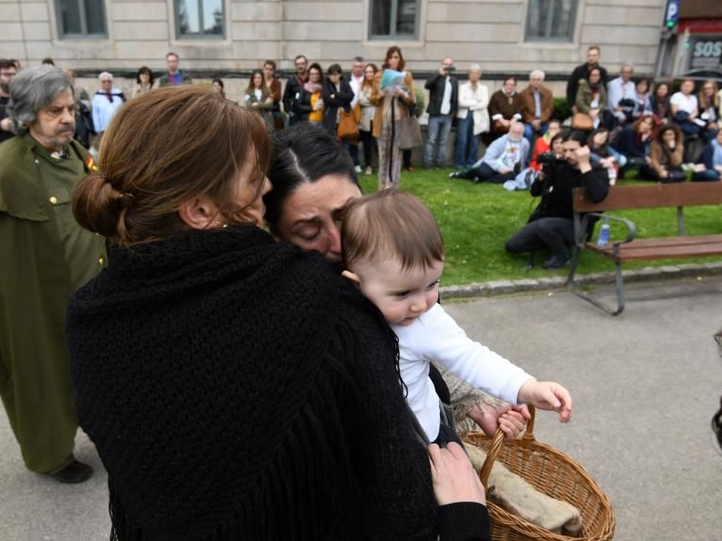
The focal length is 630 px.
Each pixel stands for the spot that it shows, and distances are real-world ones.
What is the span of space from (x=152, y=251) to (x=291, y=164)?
2.35 feet

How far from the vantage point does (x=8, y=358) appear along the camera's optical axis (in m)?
3.08

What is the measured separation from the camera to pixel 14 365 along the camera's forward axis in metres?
3.00

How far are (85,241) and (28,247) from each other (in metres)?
0.29

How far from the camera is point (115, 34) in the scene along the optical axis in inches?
656

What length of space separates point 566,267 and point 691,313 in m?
1.31

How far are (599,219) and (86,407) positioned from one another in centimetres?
695

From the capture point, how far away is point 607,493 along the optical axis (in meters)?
3.42

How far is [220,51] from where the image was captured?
16748 mm

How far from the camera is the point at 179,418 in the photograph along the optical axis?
1053 mm

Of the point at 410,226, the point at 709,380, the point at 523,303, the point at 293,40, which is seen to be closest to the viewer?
the point at 410,226

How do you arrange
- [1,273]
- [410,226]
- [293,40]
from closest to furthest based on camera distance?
[410,226] → [1,273] → [293,40]

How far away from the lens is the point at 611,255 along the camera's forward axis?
607 centimetres

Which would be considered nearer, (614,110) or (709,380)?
(709,380)

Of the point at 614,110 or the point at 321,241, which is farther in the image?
the point at 614,110

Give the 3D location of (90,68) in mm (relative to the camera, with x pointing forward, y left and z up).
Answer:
(16685, 7370, 5496)

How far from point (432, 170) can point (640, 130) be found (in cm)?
389

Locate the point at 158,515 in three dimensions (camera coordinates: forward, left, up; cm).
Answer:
(114, 37, -45)

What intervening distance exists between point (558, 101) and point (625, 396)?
12.8 metres

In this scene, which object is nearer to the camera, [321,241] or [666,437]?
[321,241]

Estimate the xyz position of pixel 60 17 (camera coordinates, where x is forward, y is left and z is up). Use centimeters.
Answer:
(1672, 823, 694)

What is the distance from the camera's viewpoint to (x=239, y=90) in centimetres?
1601

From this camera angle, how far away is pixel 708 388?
4.55 m
